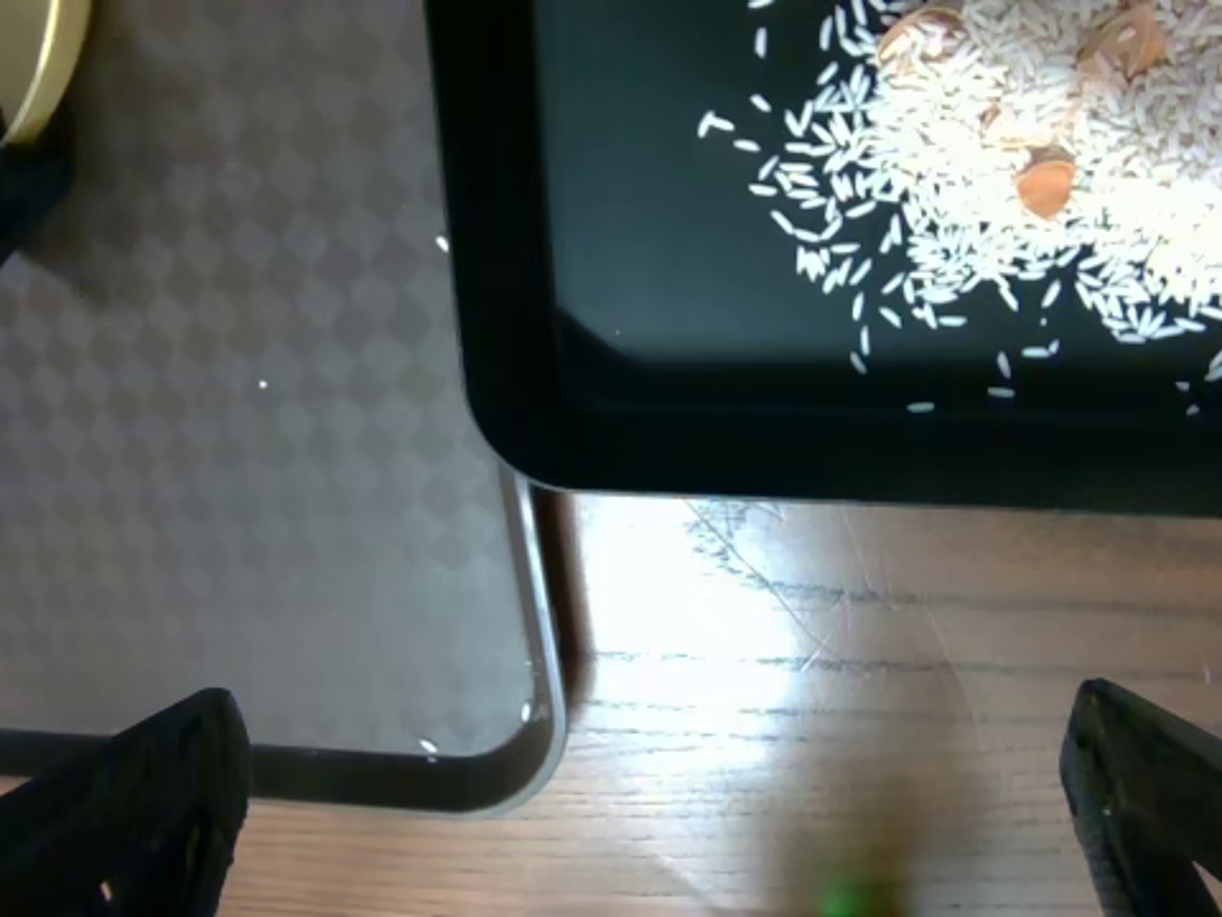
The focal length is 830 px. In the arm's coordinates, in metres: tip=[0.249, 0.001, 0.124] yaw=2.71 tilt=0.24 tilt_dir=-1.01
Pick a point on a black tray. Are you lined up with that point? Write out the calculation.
Black tray: at (660, 380)
Spot straight below the gripper: (736, 461)
Offset right in the image: about -0.023 m
Offset up in the image: about 0.014 m
Image right, in the arm's axes = (cos(yaw), sin(yaw)) = (cos(2.71), sin(2.71)) = (-0.908, 0.418)
Image up, in the arm's axes = (-sin(yaw), cos(yaw)) = (-0.418, -0.908)
Move = offset right * image right + offset up * image up = -0.023 * (-0.908, 0.418) + 0.014 * (-0.418, -0.908) = (0.015, -0.022) m
Goal = tip + move = (0.249, 0.001) + (0.015, -0.022) = (0.264, -0.021) m
Distance to move = sqrt(0.015^2 + (-0.022)^2) = 0.027 m
Lined up (within 0.02 m)? 0.027 >= 0.02, so no
